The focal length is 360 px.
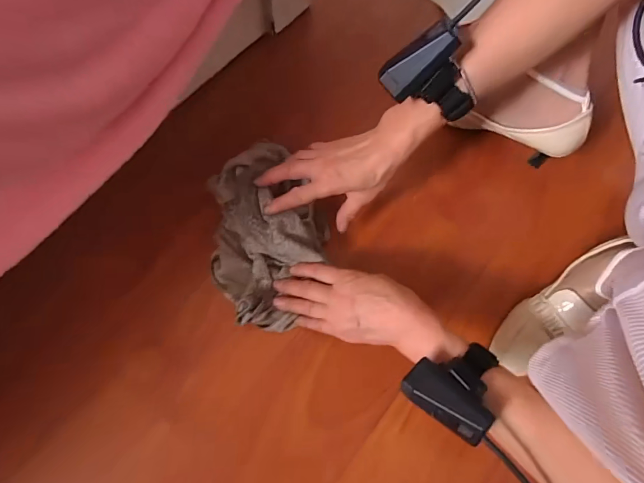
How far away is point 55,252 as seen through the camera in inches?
16.24

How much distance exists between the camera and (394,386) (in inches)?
16.22

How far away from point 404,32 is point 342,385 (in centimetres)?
55.9

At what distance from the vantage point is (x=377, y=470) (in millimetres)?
389

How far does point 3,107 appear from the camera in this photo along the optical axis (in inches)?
9.77

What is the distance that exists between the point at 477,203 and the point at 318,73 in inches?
12.50

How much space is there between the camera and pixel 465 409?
0.890 feet

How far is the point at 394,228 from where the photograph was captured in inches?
18.86

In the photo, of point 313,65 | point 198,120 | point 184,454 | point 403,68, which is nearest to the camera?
point 403,68

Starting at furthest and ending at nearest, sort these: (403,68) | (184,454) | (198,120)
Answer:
(198,120) → (184,454) → (403,68)

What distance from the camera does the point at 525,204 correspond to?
1.741 ft

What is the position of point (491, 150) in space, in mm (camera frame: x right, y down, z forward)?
(250, -134, 533)

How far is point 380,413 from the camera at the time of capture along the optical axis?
0.404m

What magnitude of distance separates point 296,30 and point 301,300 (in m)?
0.425

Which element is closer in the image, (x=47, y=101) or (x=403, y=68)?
(x=47, y=101)

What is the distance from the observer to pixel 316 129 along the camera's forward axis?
22.97 inches

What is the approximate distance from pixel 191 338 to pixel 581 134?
536 millimetres

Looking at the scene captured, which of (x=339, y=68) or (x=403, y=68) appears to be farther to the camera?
(x=339, y=68)

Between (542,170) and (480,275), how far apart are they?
20.2 cm

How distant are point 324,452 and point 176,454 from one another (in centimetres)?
16.1

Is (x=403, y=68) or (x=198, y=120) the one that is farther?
(x=198, y=120)

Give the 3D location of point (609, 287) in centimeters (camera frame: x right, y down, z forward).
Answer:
(29.4, 4.7, 36.2)

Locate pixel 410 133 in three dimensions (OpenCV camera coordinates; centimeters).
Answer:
(8.9, -10.9, 36.5)
